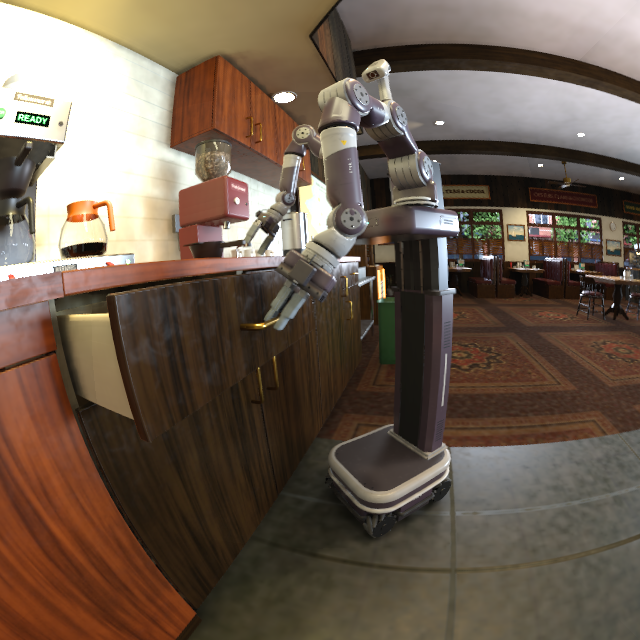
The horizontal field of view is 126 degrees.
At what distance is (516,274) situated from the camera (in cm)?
718.4

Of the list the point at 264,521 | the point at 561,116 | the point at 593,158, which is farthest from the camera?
the point at 593,158

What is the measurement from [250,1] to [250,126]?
790mm

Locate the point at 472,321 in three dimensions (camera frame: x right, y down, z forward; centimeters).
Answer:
(247.0, 2.4, 427.3)

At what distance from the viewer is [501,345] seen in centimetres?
297.4

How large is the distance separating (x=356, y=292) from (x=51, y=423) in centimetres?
231.8

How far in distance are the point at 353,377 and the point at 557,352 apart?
2364 millimetres

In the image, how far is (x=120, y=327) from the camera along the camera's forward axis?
258mm

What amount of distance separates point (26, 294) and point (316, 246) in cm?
47.6

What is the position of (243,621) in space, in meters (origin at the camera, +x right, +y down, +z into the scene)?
(-0.239, 0.943, 0.534)

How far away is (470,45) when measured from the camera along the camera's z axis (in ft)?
6.149

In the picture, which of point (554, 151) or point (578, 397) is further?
point (554, 151)

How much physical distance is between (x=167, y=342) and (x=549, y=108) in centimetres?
566.3

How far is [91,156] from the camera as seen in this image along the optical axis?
818 mm

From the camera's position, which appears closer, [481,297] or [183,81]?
[183,81]

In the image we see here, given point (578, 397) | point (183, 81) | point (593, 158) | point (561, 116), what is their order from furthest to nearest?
point (593, 158), point (561, 116), point (578, 397), point (183, 81)

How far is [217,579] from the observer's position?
0.608 m

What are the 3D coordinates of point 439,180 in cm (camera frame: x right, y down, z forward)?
(40.7, -47.6, 85.6)

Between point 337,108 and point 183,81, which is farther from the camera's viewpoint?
point 183,81

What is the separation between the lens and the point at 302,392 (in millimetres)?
1308

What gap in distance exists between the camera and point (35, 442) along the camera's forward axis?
263 millimetres

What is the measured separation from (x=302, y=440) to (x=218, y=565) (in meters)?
0.731

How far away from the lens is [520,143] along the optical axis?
427.2 centimetres
